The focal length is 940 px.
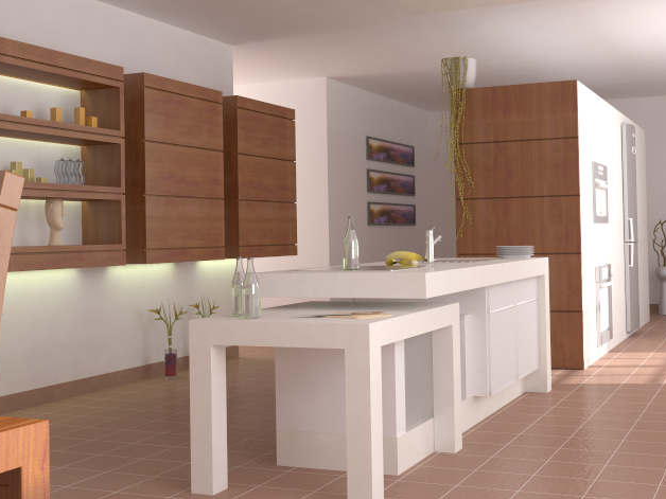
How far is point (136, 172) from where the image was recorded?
19.6 ft

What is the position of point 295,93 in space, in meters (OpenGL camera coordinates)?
(-0.37, 1.54, -9.25)

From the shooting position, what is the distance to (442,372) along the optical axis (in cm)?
410

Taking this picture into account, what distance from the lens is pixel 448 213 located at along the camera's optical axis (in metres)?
11.7

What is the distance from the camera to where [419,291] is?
3.68 m

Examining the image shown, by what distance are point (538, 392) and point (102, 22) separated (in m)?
3.61

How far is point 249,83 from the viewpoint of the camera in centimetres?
941

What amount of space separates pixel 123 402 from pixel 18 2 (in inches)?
94.3

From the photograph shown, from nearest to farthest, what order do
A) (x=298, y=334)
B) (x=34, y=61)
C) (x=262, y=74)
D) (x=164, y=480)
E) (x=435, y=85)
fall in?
(x=298, y=334), (x=164, y=480), (x=34, y=61), (x=262, y=74), (x=435, y=85)

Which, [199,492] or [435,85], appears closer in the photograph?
[199,492]

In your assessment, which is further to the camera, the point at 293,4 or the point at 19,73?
the point at 293,4

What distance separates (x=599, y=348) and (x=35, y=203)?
4.10m

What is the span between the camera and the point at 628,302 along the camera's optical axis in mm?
8177

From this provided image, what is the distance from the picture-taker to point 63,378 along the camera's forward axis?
581 centimetres

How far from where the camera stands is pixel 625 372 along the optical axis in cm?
622

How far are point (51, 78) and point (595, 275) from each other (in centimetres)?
399

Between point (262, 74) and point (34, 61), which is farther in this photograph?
point (262, 74)

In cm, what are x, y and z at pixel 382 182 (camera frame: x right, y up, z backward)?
(54, 74, -1033)

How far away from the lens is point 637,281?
8470 mm

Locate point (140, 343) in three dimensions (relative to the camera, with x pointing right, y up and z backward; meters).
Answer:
(-1.30, -0.64, -6.49)

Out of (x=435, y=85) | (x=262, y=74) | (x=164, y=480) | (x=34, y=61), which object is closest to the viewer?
(x=164, y=480)

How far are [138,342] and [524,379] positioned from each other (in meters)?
2.61

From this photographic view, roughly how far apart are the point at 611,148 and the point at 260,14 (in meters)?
3.14
